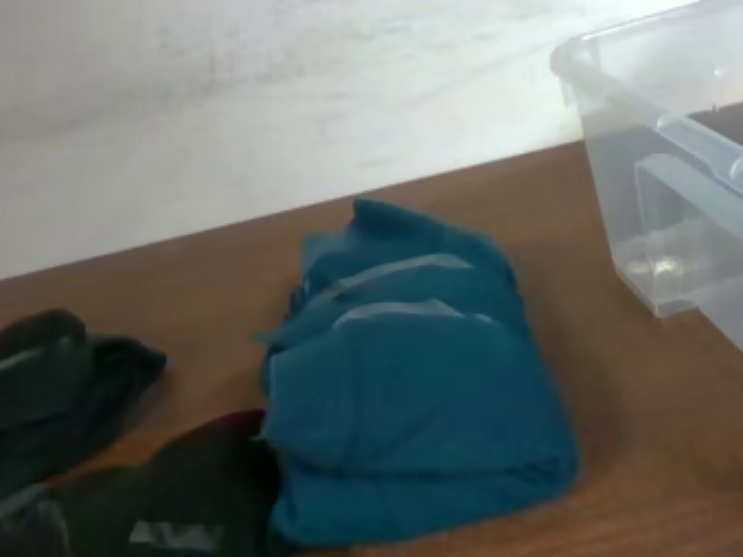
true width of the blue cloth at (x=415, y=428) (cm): 11.7
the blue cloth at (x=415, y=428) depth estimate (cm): 27.5
